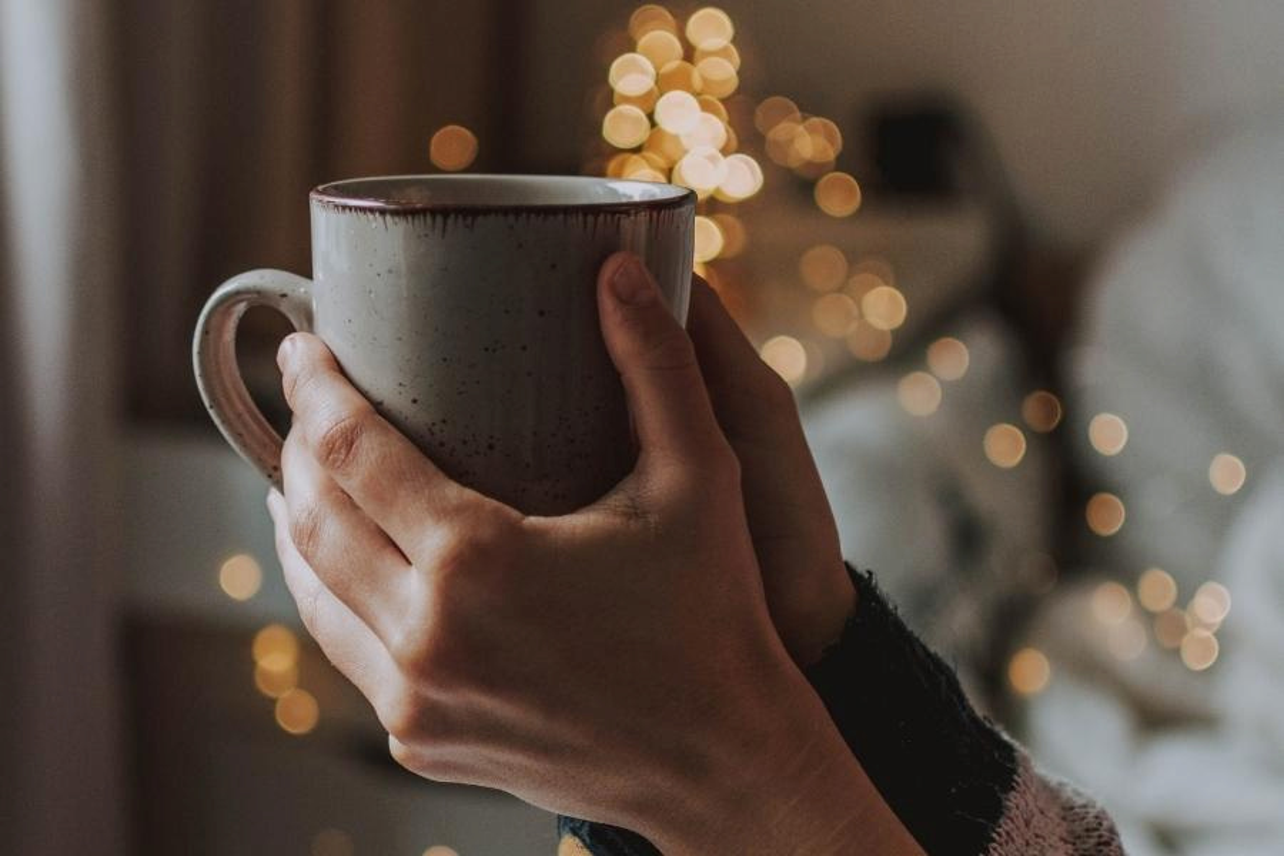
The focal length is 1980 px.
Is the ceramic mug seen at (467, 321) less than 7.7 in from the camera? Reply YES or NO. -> NO
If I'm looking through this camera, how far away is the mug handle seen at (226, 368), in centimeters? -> about 48.0 cm
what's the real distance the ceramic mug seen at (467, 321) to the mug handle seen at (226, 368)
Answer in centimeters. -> about 7.9 cm
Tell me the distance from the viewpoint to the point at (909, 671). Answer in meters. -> about 0.511 m
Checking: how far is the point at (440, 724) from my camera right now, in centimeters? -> about 43.6 cm
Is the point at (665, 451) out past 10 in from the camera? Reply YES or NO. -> YES
